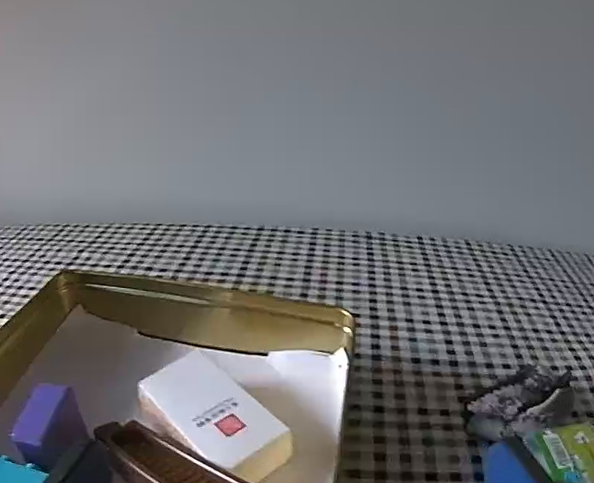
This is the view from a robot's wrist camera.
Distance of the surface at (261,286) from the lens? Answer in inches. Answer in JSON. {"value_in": 14.4}
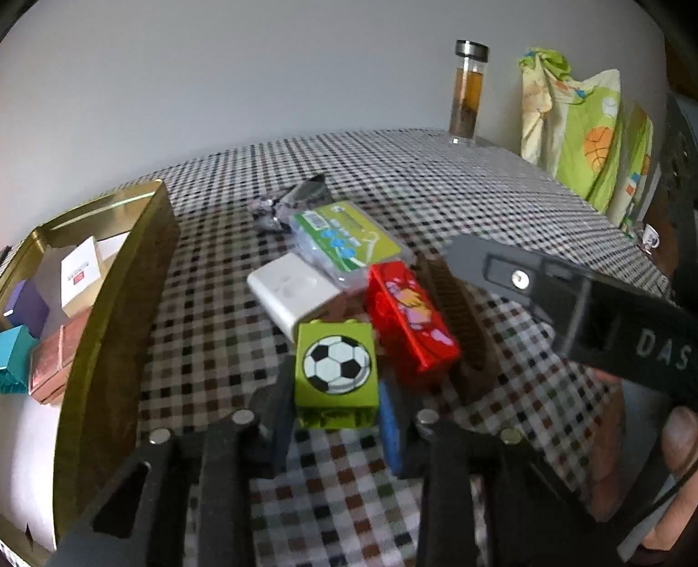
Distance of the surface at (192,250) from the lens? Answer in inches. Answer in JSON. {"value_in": 7.8}
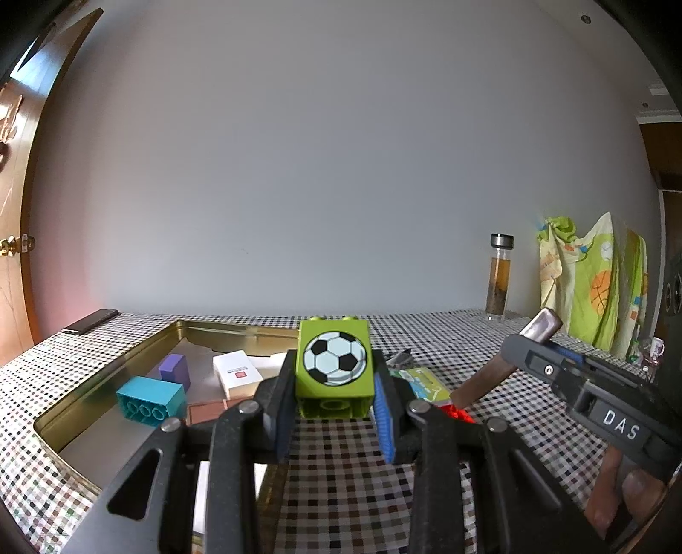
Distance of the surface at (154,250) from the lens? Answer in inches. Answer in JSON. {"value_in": 19.8}
